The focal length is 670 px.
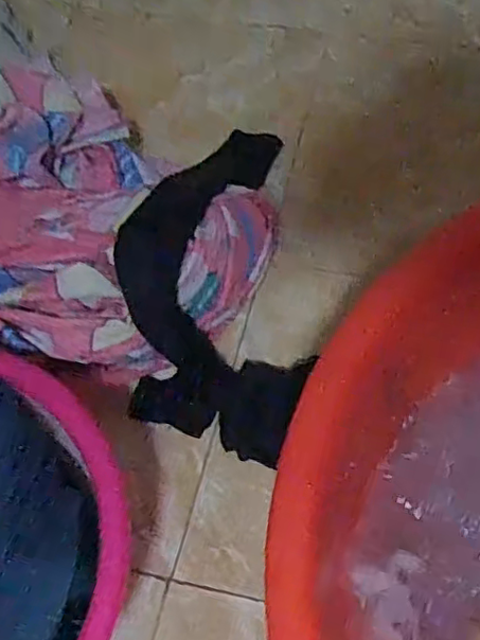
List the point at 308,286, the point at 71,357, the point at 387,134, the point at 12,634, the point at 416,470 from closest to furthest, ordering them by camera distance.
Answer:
the point at 12,634, the point at 416,470, the point at 71,357, the point at 308,286, the point at 387,134

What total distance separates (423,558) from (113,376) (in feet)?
0.95

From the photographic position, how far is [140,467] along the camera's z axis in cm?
54.5

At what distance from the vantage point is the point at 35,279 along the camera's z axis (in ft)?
1.78

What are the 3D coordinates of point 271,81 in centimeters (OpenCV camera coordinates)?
(3.6, -24.3, 73.5)

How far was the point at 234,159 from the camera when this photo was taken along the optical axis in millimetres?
675

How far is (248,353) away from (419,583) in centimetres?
24.6

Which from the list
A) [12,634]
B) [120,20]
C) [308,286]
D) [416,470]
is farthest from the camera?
[120,20]

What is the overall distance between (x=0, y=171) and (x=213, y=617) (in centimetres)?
42.6

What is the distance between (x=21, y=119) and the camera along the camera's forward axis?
651 millimetres

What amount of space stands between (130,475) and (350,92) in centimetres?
45.9

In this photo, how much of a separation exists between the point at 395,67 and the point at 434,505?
478 mm

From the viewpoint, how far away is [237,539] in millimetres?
510

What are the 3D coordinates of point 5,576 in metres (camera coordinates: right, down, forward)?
(-0.158, 0.174, 0.444)

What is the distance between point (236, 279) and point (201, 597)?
251mm

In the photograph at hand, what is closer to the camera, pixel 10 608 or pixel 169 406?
pixel 10 608

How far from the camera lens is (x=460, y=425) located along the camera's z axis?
18.97 inches

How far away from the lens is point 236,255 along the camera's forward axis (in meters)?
0.54

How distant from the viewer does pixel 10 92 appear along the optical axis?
26.49 inches

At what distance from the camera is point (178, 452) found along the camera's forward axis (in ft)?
1.80

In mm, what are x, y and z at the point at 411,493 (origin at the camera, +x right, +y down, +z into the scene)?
(124, 126, 463)

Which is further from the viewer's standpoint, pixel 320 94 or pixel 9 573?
pixel 320 94

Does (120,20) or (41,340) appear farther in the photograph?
(120,20)
